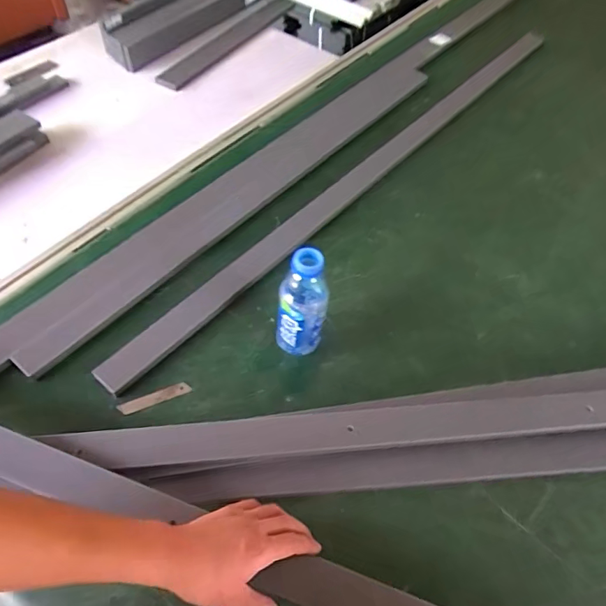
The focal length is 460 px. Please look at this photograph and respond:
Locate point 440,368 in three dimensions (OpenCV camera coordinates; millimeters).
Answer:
(224, 106, 750)

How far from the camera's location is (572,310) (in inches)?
33.37

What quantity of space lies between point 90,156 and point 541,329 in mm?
1159

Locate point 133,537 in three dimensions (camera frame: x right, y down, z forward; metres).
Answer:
(-0.163, 0.226, 0.446)

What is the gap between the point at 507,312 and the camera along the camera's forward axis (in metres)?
0.834

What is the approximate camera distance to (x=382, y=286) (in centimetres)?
85.0

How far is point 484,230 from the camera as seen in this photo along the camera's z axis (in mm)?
956

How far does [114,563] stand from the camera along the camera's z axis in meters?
0.437

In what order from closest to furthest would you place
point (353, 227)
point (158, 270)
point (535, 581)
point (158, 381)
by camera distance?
point (535, 581), point (158, 381), point (158, 270), point (353, 227)

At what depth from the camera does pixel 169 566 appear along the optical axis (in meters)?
0.451

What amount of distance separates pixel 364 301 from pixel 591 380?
14.61 inches

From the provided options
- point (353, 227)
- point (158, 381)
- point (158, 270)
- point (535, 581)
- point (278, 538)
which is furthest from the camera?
point (353, 227)

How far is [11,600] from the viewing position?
1.751ft

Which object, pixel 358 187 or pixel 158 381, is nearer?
pixel 158 381

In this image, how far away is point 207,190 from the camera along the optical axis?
2.895 feet

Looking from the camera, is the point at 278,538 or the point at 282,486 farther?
the point at 282,486

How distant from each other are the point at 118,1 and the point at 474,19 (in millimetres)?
1662

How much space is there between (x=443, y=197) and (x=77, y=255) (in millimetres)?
749

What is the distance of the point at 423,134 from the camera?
1119mm

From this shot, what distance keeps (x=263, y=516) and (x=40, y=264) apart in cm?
60.3

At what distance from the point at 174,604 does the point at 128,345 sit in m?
0.360

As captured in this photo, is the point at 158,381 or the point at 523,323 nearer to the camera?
the point at 158,381

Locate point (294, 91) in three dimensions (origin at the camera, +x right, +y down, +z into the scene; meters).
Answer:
(-0.021, -0.542, 1.185)
